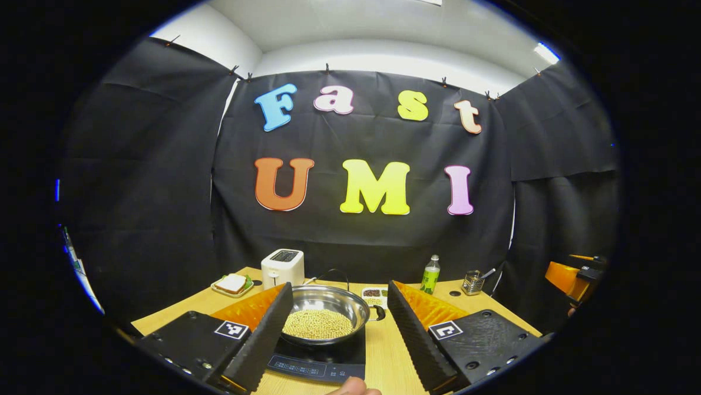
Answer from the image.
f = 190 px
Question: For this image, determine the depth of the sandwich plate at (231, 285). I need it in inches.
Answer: approximately 20.4 inches

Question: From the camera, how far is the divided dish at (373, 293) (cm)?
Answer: approximately 66.0 centimeters

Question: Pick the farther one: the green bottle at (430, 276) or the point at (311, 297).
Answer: the green bottle at (430, 276)

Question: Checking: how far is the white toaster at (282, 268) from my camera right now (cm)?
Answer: approximately 57.9 centimeters

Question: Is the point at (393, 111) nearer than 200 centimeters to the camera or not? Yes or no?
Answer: yes

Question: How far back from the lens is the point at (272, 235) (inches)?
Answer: approximately 35.6 inches

